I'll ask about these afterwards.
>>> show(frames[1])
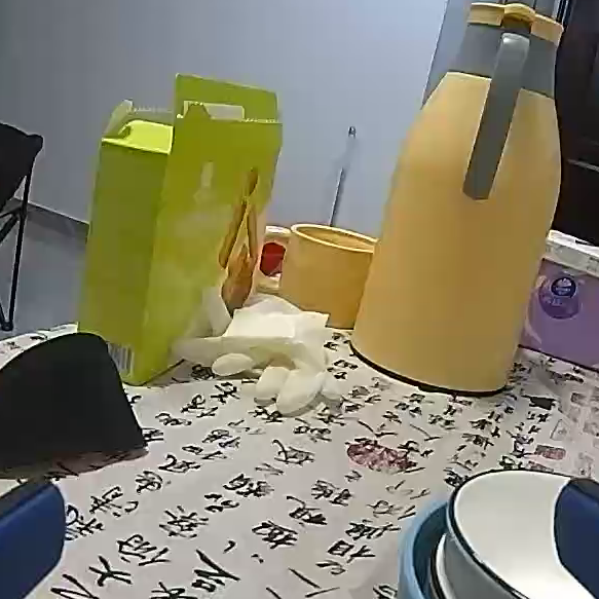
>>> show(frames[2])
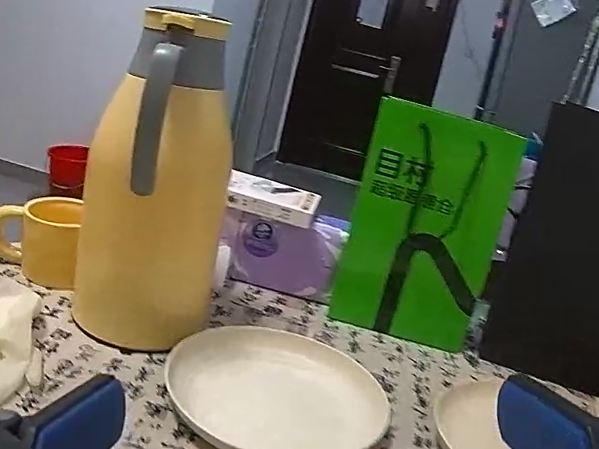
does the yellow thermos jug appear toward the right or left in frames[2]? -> left
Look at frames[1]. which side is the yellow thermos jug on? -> right
